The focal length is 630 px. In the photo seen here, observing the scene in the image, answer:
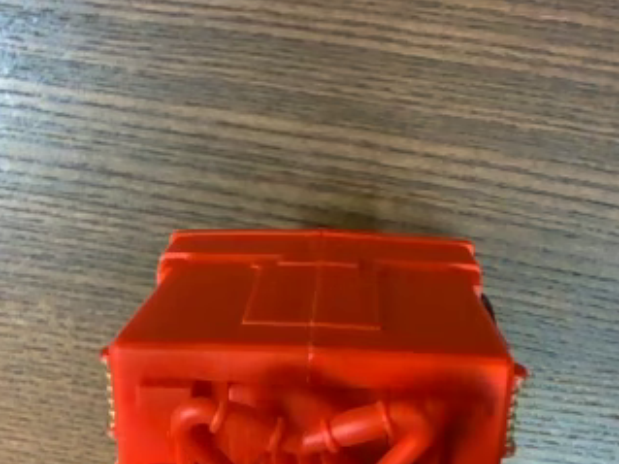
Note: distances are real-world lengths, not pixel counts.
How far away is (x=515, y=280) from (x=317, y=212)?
0.144 feet

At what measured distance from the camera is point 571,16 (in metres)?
0.119

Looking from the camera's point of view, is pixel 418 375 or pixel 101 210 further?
pixel 101 210

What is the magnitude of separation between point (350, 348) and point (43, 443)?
111mm

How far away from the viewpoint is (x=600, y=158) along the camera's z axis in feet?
0.408

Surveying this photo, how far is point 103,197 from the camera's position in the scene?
0.134 metres

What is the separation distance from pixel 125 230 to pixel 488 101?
0.260 ft

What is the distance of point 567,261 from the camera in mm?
129

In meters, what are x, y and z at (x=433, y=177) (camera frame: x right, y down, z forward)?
(0.025, -0.011, 0.128)

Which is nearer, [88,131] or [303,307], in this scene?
[303,307]

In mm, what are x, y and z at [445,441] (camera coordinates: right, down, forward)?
(16, 25, 73)

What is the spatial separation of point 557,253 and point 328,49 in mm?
62

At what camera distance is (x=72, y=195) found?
13.4 cm

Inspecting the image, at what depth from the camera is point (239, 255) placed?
0.096 m

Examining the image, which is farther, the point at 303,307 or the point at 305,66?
the point at 305,66

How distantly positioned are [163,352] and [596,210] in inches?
3.74

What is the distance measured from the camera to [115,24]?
125 mm

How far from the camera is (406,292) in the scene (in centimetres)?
8.7

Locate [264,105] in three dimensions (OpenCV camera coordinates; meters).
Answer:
(-0.009, -0.025, 0.127)

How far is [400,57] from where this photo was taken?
0.123 meters
